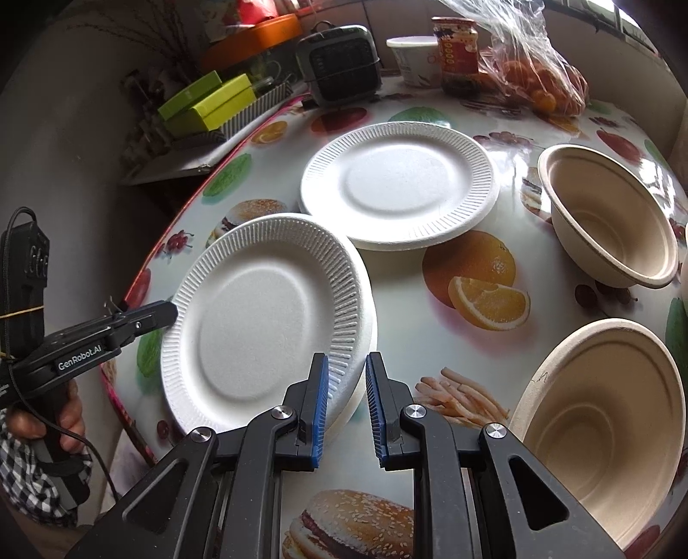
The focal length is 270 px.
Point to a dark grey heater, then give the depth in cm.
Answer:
(340, 65), 28.1 cm

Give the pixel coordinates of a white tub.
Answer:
(415, 58)

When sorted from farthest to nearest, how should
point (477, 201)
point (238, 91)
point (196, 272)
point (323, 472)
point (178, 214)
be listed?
point (238, 91)
point (178, 214)
point (196, 272)
point (477, 201)
point (323, 472)

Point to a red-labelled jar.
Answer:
[456,52]

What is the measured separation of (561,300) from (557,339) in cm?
2.8

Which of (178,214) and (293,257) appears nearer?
(293,257)

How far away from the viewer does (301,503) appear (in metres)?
0.12

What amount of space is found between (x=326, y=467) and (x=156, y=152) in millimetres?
1016

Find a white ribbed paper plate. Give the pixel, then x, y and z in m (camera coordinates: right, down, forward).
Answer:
(258,318), at (-0.056, 0.018, 0.170)

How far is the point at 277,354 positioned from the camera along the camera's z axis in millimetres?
154

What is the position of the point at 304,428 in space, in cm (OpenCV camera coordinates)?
(-1.2, 4.2, 7.5)

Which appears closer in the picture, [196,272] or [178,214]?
[196,272]

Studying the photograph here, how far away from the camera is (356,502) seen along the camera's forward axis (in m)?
0.11

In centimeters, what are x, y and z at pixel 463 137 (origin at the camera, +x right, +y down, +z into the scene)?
(11.6, -14.9, 20.4)

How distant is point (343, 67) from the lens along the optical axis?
28.5cm

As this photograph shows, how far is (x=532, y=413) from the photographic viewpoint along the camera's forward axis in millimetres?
78

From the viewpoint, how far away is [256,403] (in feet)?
0.47

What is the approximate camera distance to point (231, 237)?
19.4cm

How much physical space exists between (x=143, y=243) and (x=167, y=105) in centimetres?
73.6

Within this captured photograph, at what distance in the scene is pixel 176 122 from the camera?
45.0 centimetres

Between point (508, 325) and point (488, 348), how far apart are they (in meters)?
0.02
